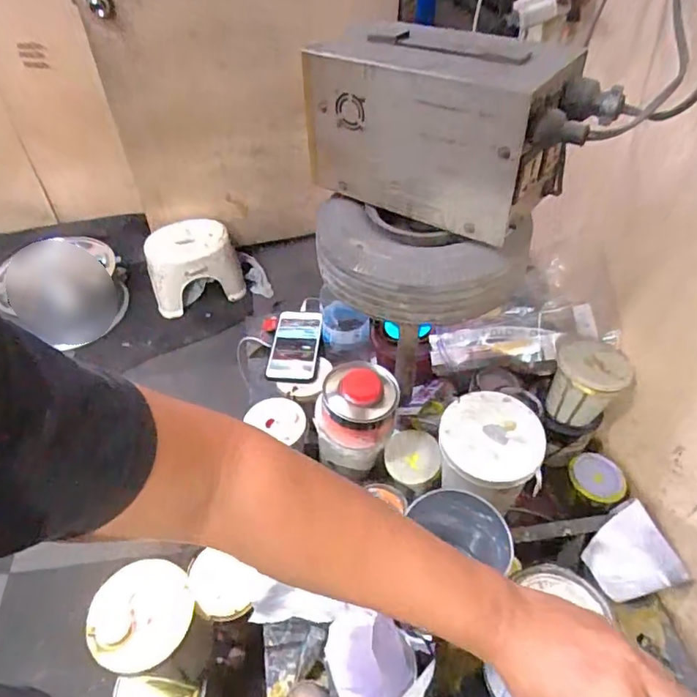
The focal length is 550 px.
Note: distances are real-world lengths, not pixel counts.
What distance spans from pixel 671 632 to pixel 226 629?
883 millimetres

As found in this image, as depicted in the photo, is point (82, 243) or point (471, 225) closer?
point (471, 225)

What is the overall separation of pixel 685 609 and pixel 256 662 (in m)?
0.85

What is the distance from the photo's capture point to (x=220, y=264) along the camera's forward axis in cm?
192.0

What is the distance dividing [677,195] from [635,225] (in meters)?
0.07

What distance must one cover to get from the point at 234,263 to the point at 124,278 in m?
0.47

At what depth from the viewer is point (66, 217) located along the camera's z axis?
2.06 m

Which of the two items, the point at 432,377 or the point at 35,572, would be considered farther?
the point at 35,572

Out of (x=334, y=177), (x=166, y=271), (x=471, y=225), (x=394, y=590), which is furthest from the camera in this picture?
(x=166, y=271)

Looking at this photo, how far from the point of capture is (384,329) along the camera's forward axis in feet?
2.96

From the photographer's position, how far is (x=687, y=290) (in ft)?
2.10

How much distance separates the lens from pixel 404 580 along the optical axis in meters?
0.39

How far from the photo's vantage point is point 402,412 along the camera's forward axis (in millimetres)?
800

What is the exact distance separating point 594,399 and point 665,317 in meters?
0.13

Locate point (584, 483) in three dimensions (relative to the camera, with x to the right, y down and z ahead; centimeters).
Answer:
(32.6, 18.6, 77.8)

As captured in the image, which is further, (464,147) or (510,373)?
(510,373)

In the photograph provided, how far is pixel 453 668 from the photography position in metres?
0.67

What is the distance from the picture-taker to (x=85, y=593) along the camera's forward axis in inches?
49.99

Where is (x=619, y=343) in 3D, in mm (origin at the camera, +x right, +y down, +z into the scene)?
(362, -8, 749)

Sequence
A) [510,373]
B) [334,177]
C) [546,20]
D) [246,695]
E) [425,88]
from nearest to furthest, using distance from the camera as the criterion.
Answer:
[425,88] → [334,177] → [546,20] → [510,373] → [246,695]

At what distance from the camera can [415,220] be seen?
1.970 feet

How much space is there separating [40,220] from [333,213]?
1855mm

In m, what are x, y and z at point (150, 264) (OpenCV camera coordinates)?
(-0.729, -0.309, 1.964)
